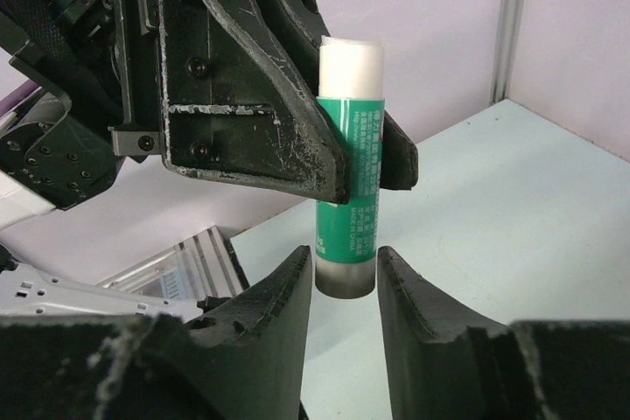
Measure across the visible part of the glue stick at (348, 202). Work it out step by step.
Real span: about 7.3 cm
Endpoints: (347, 298), (351, 40)
Span in pixels = sqrt((351 - 347)^2 + (298 - 40)^2) = 258 px
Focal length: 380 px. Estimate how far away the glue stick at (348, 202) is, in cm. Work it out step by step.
Depth = focal length * real span / span in pixels = 380 * 7.3 / 258 = 10.8 cm
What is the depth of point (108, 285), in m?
0.688
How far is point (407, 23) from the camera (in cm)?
68.6
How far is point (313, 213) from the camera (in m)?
0.728
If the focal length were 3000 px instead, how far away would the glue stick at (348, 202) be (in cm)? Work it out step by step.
Depth = focal length * real span / span in pixels = 3000 * 7.3 / 258 = 84.9 cm
